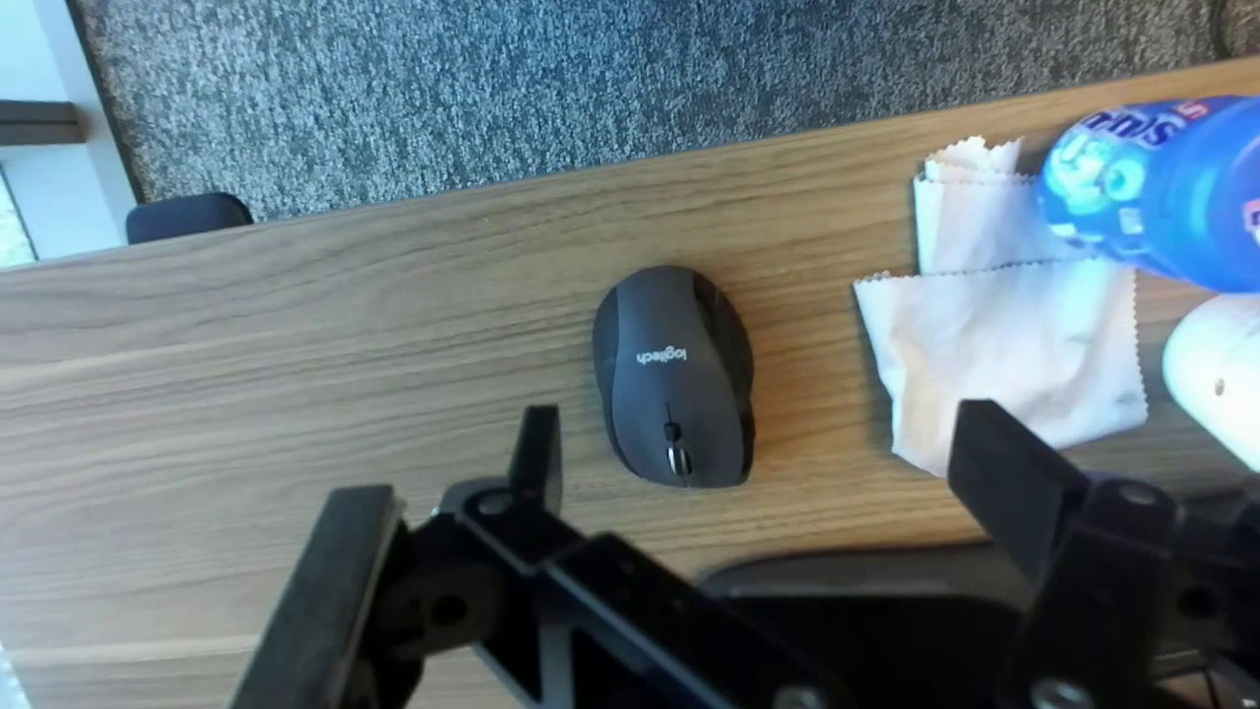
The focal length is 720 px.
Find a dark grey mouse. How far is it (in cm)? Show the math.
Pixel: (673, 380)
Opposite edges: (671, 266), (674, 485)
Apparent size = √((674 - 671)² + (485 - 266)²) = 219 px
Physical size ≈ 9.3 cm
Distance = focal length · physical size / apparent size = 720 · 9.3 / 219 = 30.6 cm
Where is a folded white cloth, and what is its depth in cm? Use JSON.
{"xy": [1015, 344], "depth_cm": 29.4}
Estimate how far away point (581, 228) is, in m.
0.32
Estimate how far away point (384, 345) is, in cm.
34.6
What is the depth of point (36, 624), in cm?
42.9
